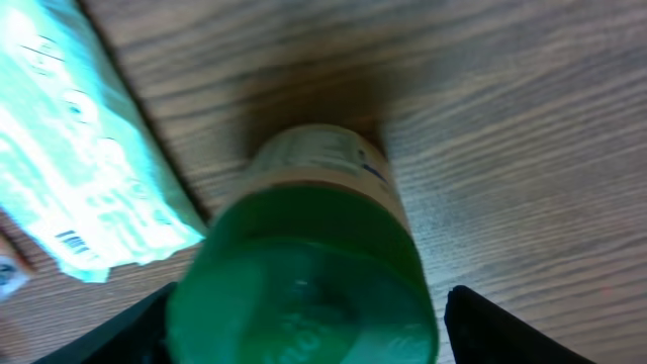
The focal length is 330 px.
finger alignment to the teal packet (cm; use signs: + is left and up): [10, 1]
alignment offset from the gripper axis to the green-lidded jar (cm; positive means left and up): [0, 2]
approach-axis distance from the fingertips to the teal packet (cm): 5
